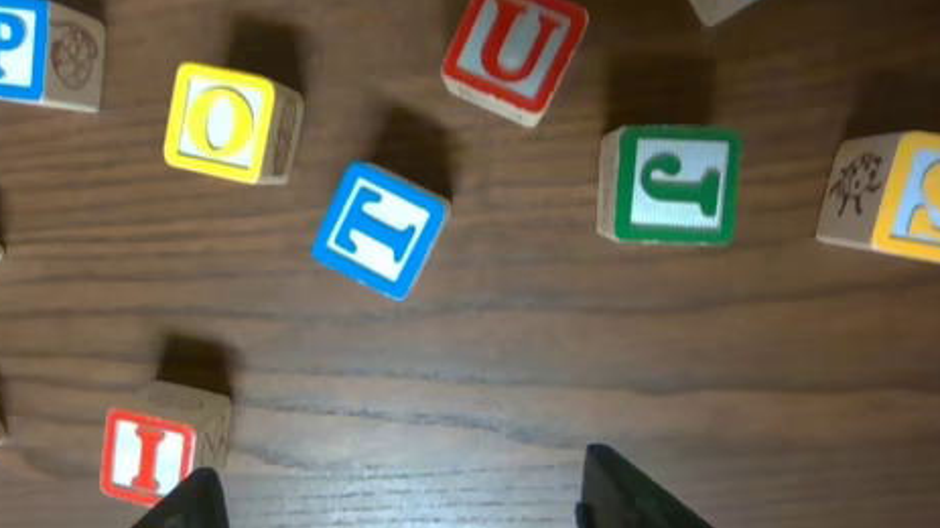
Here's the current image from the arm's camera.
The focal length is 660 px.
Prompt: Is the yellow cube @ (236, 112) small enough across to fit a 2.6 inches opening?
Response: Yep

Prompt: what depth is the yellow cube @ (236, 112) at
Measure in inches. No need to be exact.
Response: About 7 inches

